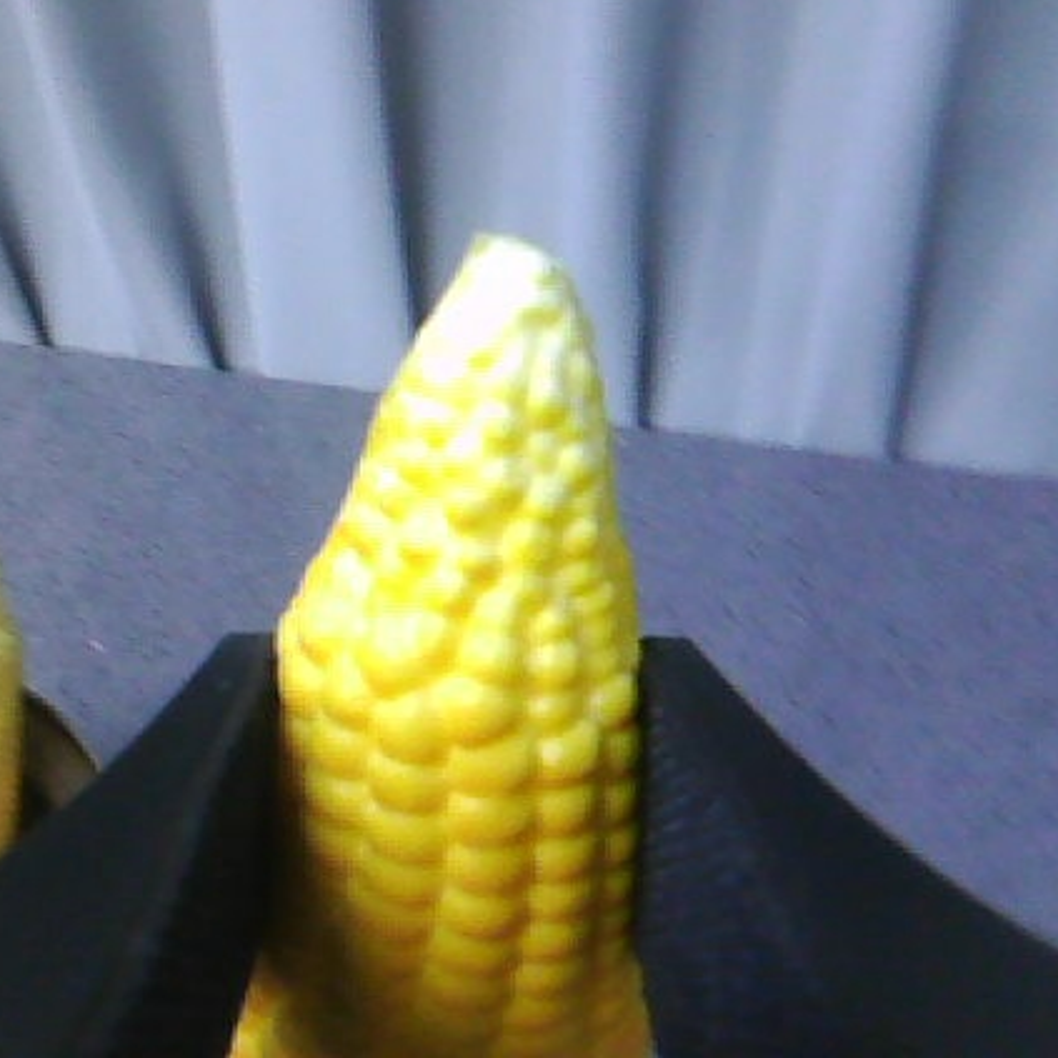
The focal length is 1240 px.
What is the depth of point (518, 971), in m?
0.101
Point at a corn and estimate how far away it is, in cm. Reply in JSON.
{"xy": [458, 631], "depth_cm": 9.7}
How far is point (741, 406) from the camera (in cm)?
65.9
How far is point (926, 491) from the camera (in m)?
0.625
